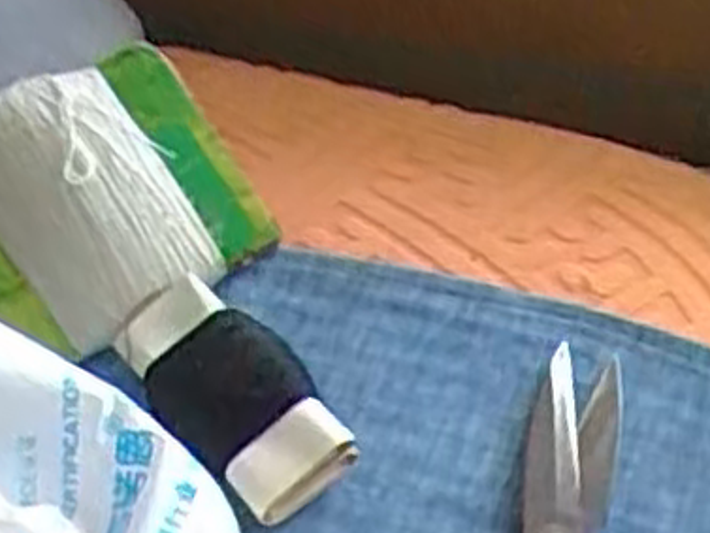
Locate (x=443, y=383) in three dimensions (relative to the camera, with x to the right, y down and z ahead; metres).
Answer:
(0.035, 0.046, 0.502)

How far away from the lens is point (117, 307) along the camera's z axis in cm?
54.3

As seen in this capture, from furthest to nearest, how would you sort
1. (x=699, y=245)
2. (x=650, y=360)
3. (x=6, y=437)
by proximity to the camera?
(x=699, y=245), (x=650, y=360), (x=6, y=437)

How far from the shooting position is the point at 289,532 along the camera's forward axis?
18.23 inches

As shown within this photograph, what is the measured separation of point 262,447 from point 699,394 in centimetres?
17.5

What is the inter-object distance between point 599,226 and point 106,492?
0.242 metres

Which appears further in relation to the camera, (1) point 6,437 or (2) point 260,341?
(2) point 260,341

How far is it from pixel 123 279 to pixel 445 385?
5.82 inches

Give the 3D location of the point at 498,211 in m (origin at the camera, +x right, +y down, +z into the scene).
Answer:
(0.064, -0.024, 0.565)

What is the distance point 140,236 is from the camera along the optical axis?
0.551 metres

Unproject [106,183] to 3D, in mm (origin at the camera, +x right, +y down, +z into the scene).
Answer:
(-108, -36, 553)

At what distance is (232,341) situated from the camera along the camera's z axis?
53.4 centimetres

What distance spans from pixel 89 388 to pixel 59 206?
118 millimetres

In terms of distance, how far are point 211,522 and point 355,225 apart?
0.659 ft

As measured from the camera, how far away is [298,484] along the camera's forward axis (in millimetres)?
461

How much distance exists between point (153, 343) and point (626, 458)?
0.201m

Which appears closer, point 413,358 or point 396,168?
point 413,358

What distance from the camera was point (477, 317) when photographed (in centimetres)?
51.0

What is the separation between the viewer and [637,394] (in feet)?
1.626

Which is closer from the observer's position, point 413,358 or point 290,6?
point 413,358

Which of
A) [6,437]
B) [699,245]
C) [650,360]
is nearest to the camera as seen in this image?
[6,437]

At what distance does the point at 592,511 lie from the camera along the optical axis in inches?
17.84

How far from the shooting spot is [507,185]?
57.4 centimetres
